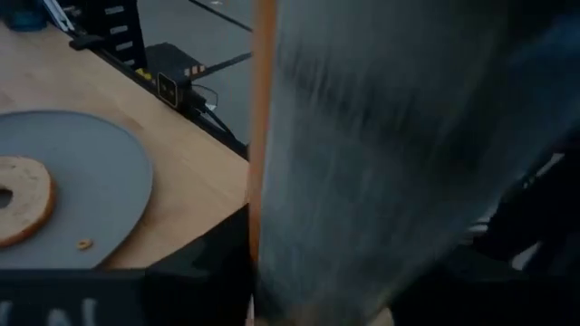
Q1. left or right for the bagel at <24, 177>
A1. For the bagel at <24, 177>, it's left.

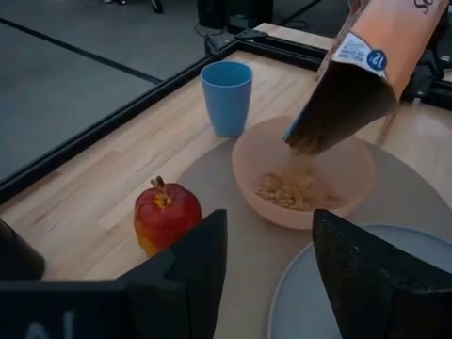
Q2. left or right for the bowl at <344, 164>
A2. For the bowl at <344, 164>, it's right.

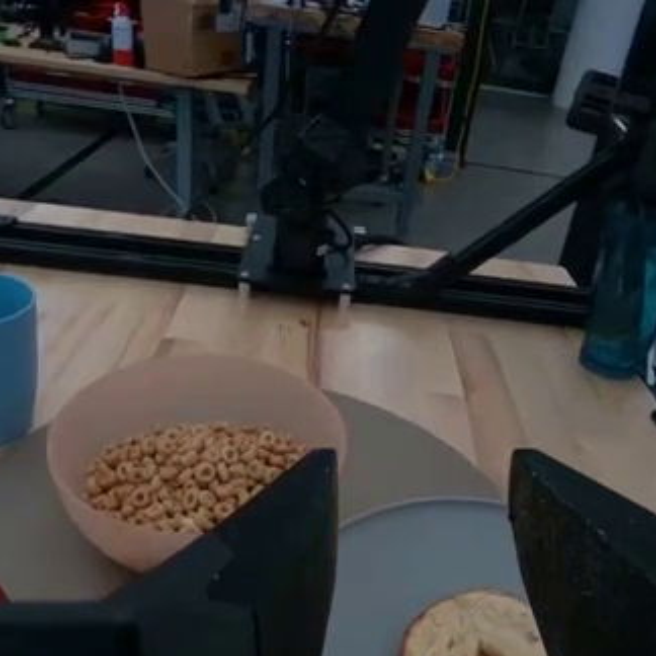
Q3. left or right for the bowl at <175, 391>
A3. For the bowl at <175, 391>, it's left.

